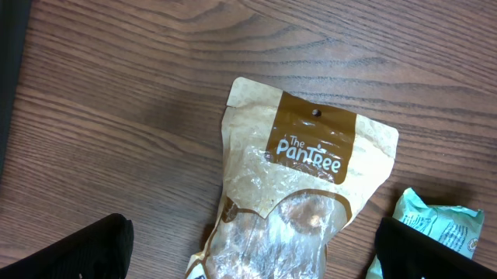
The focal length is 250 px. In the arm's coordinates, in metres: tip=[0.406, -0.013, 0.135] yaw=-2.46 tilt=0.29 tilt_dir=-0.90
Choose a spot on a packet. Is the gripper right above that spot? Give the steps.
Packet: pixel (451, 224)
Going straight down, the gripper lands at: (248, 157)
Offset right in the image ≈ 0.177 m
Offset up in the image ≈ -0.059 m
Image right, in the arm's axes = (cos(yaw), sin(yaw)) = (cos(-2.46), sin(-2.46)) = (-0.777, -0.630)
Image up, in the arm's axes = (-sin(yaw), cos(yaw)) = (0.630, -0.777)
Move = offset right × image right + offset up × image up = 0.177 × (-0.777, -0.630) + (-0.059) × (0.630, -0.777) = (-0.175, -0.066) m
New position = tip + move = (0.406, -0.013) + (-0.175, -0.066) = (0.231, -0.079) m
Length of the move = √((-0.175)² + (-0.066)²) = 0.187 m
Lined up (within 0.02 m)? 0.187 ≥ 0.02, so no
